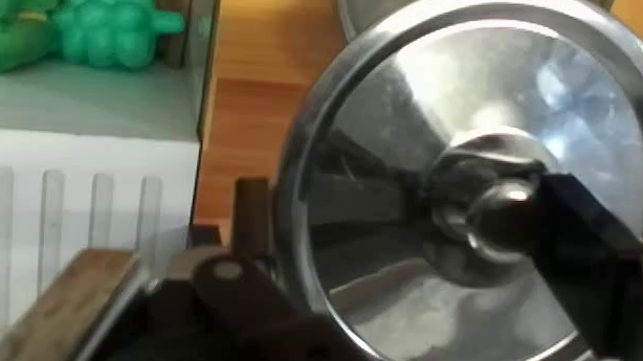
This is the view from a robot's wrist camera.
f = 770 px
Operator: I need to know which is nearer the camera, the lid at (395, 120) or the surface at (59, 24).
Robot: the lid at (395, 120)
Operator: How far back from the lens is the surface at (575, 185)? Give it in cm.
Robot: 15.9 cm
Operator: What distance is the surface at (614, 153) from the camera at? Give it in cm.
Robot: 18.4 cm
